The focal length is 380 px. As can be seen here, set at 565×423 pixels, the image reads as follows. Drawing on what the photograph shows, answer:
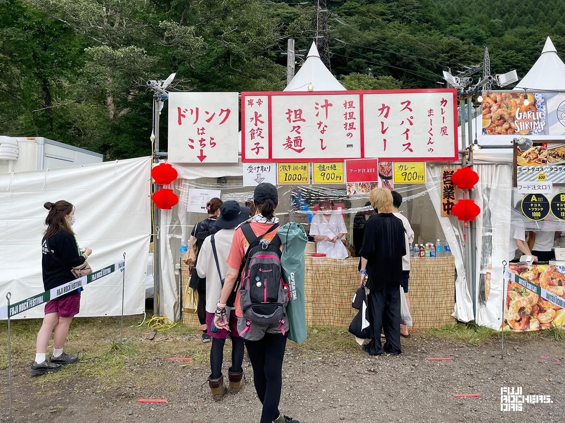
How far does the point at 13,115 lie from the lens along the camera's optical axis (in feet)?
39.8

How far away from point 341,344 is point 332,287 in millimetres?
719

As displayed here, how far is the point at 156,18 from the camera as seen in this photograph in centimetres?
1160

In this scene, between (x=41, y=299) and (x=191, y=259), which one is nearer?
(x=41, y=299)

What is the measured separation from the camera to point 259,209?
7.64ft

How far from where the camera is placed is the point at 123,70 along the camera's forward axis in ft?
33.6

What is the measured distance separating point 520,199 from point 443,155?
1.07 meters

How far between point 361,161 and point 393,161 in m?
0.39

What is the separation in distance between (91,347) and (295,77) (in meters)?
5.87

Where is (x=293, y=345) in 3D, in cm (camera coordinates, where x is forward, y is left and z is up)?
(415, -12, -148)

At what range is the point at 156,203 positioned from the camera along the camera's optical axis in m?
4.66

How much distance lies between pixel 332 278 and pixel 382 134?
1892mm

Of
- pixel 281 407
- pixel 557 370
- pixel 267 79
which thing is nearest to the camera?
pixel 281 407

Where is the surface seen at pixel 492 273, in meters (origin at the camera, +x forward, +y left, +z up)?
(4.56, -2.54, -0.75)

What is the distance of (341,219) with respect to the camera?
506 centimetres

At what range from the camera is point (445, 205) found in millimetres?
4645

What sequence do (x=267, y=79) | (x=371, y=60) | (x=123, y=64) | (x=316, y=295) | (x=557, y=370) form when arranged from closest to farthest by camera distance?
(x=557, y=370), (x=316, y=295), (x=123, y=64), (x=267, y=79), (x=371, y=60)

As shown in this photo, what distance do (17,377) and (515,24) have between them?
172ft

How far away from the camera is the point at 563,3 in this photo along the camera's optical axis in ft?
136

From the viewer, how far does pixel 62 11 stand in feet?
34.9

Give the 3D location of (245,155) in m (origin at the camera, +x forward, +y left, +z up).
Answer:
(4.70, 0.47, 0.70)

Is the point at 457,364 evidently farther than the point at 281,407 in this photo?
Yes
